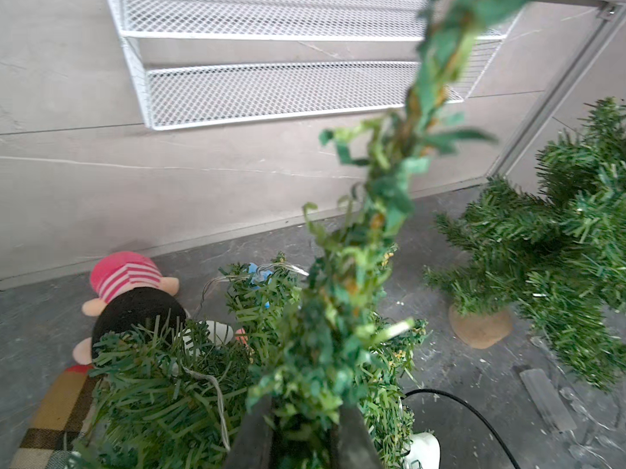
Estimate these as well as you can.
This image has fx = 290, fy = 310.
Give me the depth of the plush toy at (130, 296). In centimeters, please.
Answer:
37.9
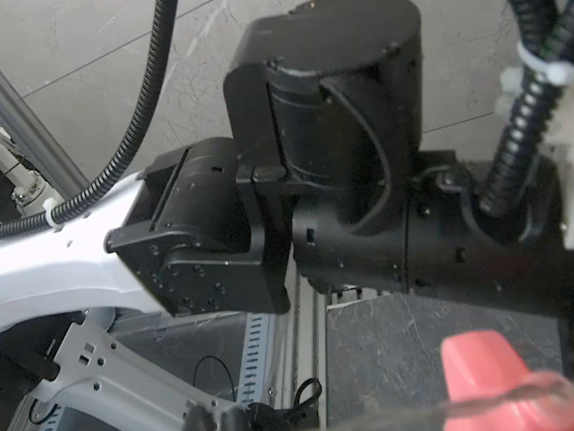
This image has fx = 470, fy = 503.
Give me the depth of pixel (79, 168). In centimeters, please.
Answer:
66.5
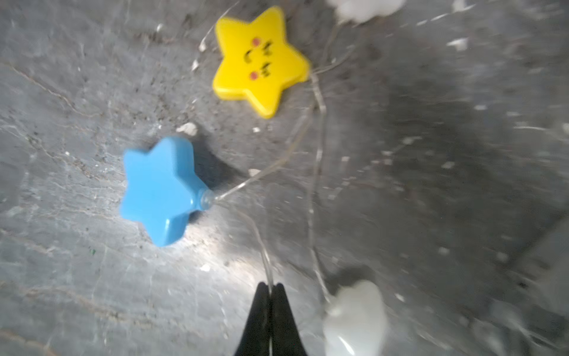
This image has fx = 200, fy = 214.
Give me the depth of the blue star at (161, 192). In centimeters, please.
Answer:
11.5
